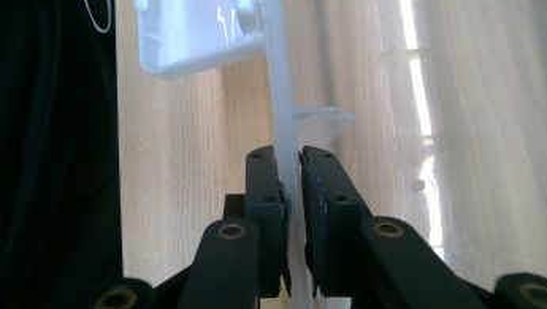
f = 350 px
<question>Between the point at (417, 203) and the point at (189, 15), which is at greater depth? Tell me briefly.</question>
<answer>The point at (417, 203) is deeper.</answer>
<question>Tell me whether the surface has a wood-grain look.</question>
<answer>Yes, it does.</answer>
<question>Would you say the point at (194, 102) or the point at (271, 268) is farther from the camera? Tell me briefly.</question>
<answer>The point at (194, 102), it's more distant.</answer>
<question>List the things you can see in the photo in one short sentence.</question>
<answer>A black two-fingered gripper, a thin translucent white plastic piece, a white plastic container, a clear plastic item, a wooden surface and some black fabric.</answer>
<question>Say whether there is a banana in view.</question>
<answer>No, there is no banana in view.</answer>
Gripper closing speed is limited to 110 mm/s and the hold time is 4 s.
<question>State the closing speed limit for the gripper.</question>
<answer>110 mm/s</answer>
